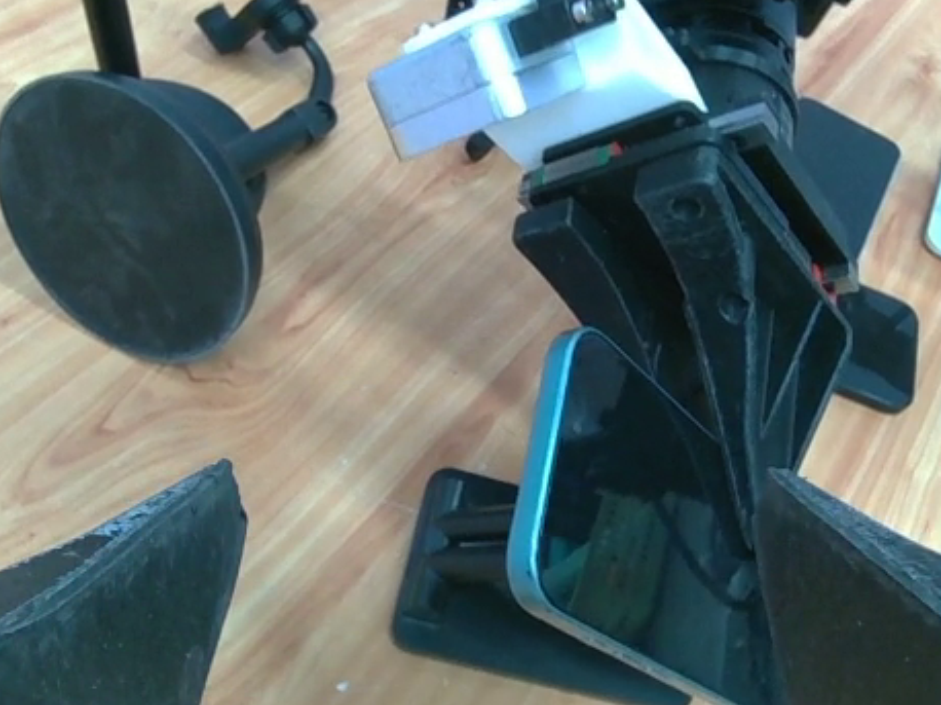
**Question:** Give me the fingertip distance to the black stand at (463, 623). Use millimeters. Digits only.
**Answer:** 182

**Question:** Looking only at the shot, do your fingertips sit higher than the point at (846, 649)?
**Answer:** yes

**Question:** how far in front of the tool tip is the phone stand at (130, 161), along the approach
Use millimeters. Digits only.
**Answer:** 177

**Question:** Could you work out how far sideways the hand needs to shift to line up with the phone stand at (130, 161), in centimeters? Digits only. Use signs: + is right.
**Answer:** -13.3

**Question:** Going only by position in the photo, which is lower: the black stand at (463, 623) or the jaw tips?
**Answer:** the black stand at (463, 623)

